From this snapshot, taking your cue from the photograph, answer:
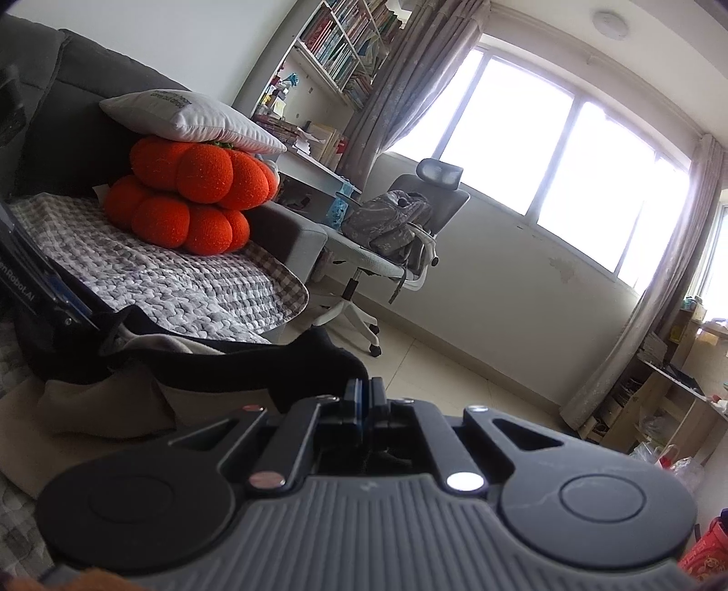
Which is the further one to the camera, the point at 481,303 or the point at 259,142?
the point at 481,303

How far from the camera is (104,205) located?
1.849 ft

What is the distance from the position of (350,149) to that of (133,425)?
2318 millimetres

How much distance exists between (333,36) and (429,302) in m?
1.843

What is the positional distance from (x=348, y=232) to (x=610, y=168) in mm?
2063

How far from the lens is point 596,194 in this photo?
6.498ft

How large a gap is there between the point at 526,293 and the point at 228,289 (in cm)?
206.6

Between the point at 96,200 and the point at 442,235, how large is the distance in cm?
206.8

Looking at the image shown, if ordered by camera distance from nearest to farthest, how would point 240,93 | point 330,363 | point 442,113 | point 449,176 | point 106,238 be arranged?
point 330,363
point 106,238
point 240,93
point 449,176
point 442,113

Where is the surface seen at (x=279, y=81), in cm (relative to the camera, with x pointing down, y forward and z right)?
(-107.1, 135.6, -42.1)

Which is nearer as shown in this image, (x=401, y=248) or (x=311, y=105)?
(x=401, y=248)

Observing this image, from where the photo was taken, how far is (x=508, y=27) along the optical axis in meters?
1.785

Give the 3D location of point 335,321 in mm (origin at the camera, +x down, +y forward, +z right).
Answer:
(114, 1918, -171)

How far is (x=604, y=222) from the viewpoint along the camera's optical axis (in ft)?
6.510

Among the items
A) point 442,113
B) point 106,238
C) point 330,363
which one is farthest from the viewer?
point 442,113

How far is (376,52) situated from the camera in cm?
186.9

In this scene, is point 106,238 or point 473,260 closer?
point 106,238

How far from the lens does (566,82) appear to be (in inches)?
73.81

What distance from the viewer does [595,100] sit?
183.3 centimetres

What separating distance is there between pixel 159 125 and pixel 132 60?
1.627 feet

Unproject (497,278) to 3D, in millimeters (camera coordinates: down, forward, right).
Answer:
(-160, 2218, 912)

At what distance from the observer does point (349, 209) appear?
6.880 ft

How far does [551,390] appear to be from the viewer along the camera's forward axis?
7.124 ft
